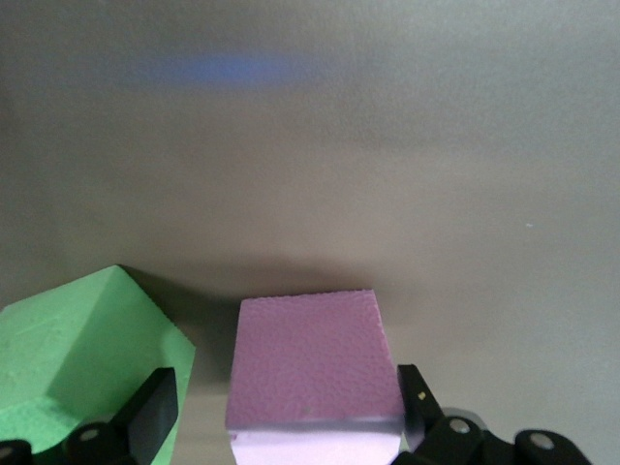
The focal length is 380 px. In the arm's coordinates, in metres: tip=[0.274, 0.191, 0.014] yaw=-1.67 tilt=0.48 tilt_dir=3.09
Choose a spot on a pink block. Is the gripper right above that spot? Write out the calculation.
Pink block: at (313, 360)
Where the gripper would land: (288, 334)
Offset right in the picture ≈ 0.011 m
Offset up in the picture ≈ 0.026 m (measured in the arm's xy plane; from this camera angle, the point appears below the landing spot)
Picture right, in the arm's axes = (cos(yaw), sin(yaw)) = (cos(-1.67), sin(-1.67)) = (-0.099, -0.995)
Picture up, in the arm's axes = (-sin(yaw), cos(yaw)) = (0.995, -0.099)
Move = offset right * picture right + offset up * picture up = 0.011 * (-0.099, -0.995) + 0.026 * (0.995, -0.099) = (0.025, -0.014) m
Goal = tip + move = (0.274, 0.191) + (0.025, -0.014) = (0.299, 0.177) m
Distance to move = sqrt(0.025^2 + (-0.014)^2) = 0.029 m
Lined up (within 0.02 m)? 0.029 >= 0.02, so no
